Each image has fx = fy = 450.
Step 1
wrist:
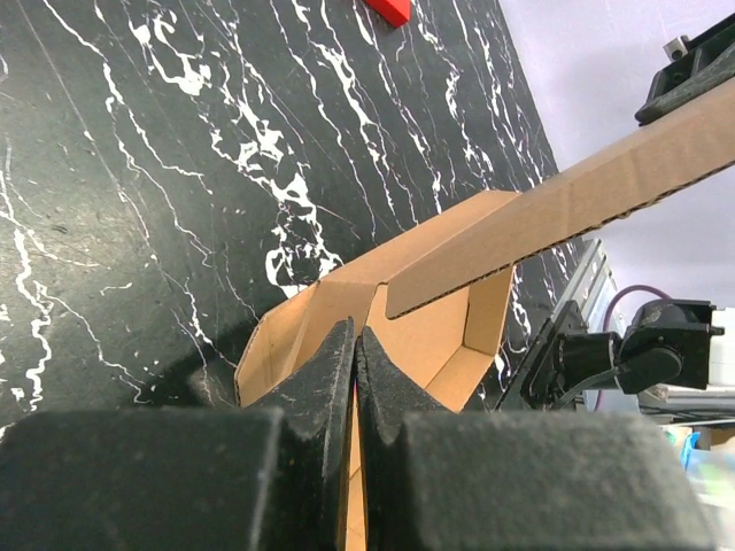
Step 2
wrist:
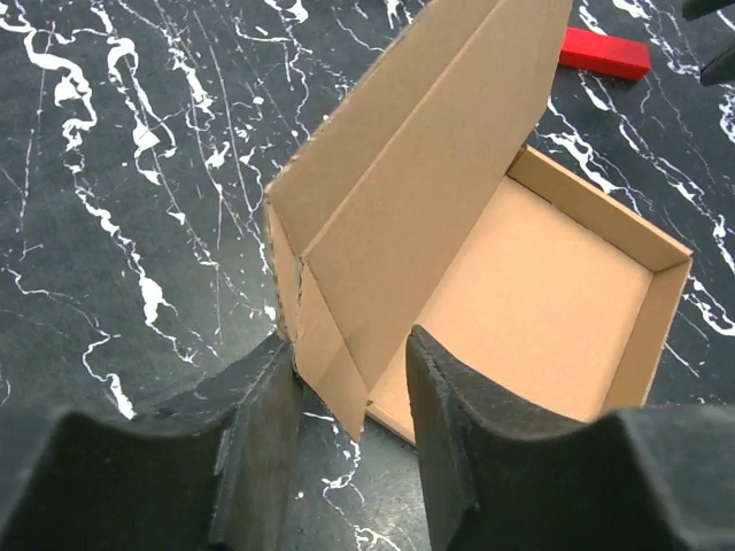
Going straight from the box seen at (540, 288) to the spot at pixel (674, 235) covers 0.13 m.
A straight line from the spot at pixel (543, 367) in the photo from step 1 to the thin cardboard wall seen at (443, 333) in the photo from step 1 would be 0.20 m long.
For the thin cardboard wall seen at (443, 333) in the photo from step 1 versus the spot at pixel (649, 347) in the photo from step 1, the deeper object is the spot at pixel (649, 347) in the photo from step 1.
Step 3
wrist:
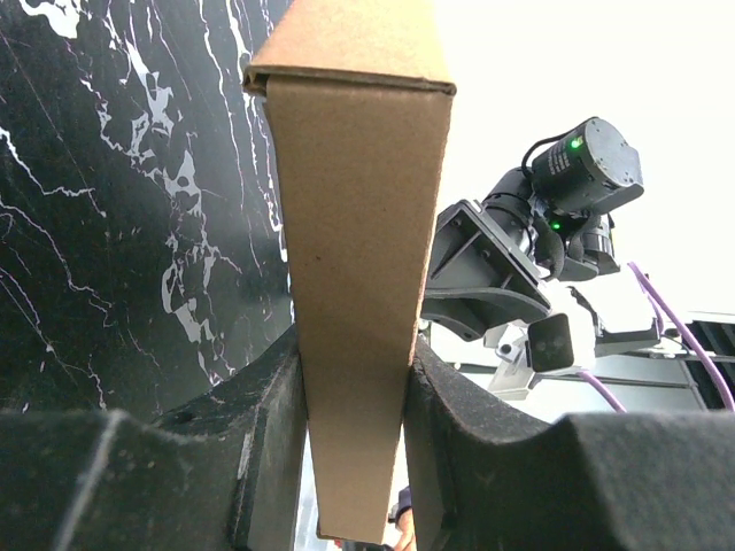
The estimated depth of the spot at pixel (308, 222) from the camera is 0.08 m.
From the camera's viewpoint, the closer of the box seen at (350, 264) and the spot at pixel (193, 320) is the box seen at (350, 264).
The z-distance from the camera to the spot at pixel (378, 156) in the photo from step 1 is 0.34 m.
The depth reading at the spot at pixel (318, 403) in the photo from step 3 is 0.13 m.
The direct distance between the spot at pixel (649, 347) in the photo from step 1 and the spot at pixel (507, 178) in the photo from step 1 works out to 0.23 m.
